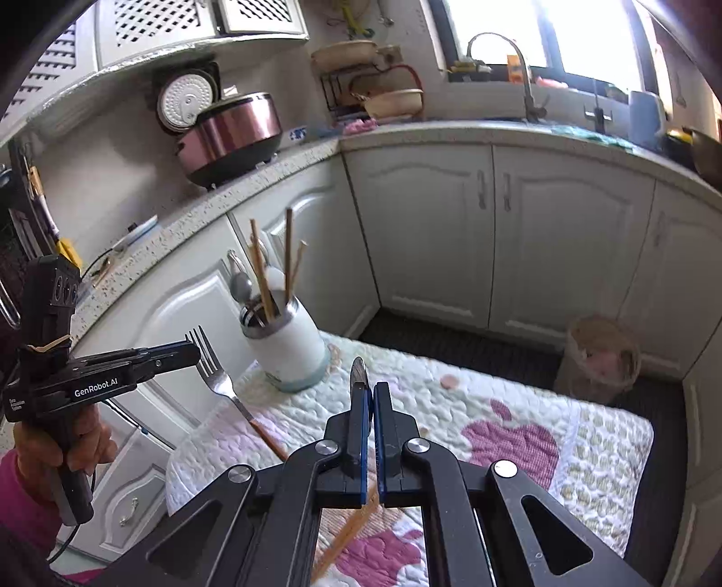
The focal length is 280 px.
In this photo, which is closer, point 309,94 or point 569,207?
point 569,207

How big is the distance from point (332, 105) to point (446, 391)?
4.206 ft

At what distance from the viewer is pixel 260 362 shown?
372 mm

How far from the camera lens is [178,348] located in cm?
18.4

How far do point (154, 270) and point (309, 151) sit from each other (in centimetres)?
48.7

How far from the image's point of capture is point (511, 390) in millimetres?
316

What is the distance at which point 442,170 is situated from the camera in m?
0.653

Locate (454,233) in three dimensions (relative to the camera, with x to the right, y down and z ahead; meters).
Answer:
(0.274, -0.261, 0.779)

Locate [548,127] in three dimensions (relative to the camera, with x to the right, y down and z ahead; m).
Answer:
(0.466, -0.487, 0.455)

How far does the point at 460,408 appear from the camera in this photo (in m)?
0.316

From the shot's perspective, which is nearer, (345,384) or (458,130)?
(345,384)

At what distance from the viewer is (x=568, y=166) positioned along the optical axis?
0.451m

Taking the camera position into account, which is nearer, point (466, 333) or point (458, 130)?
point (458, 130)

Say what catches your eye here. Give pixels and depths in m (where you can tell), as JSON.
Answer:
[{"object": "rice cooker", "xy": [230, 135], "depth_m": 0.500}, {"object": "metal spoon", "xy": [359, 370]}]

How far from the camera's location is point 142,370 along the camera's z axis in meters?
0.141

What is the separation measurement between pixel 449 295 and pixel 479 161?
0.494 meters

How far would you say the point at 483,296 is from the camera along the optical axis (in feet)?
2.885

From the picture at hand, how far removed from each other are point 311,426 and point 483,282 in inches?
28.52
